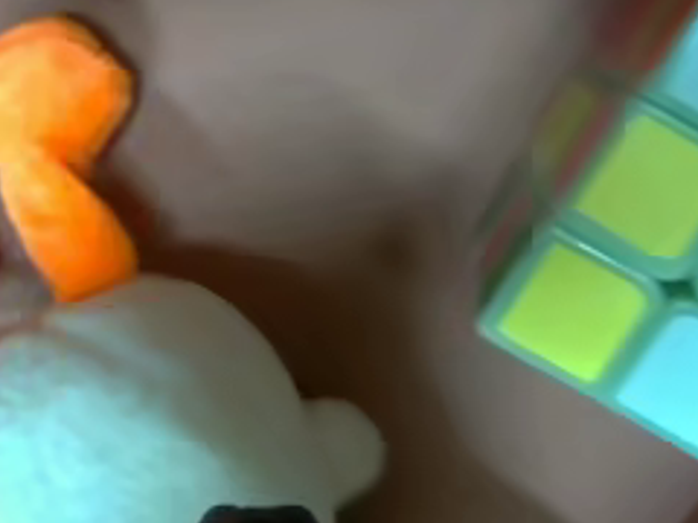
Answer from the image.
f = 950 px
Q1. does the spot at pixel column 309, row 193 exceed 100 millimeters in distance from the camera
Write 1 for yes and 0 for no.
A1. 1

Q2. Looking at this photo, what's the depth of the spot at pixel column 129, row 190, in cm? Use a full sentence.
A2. The camera is separated from the spot at pixel column 129, row 190 by 19.1 centimeters.

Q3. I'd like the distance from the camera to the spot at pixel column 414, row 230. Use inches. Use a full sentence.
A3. The spot at pixel column 414, row 230 lies at roughly 7.4 inches from the camera.

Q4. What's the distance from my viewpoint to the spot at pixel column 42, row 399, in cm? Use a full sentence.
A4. The depth of the spot at pixel column 42, row 399 is 14.2 centimeters.

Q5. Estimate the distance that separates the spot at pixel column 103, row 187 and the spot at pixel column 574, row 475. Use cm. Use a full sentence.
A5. Taking depth into account, the spot at pixel column 103, row 187 and the spot at pixel column 574, row 475 are 11.2 centimeters apart.

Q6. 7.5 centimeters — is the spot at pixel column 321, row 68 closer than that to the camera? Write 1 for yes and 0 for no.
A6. 0

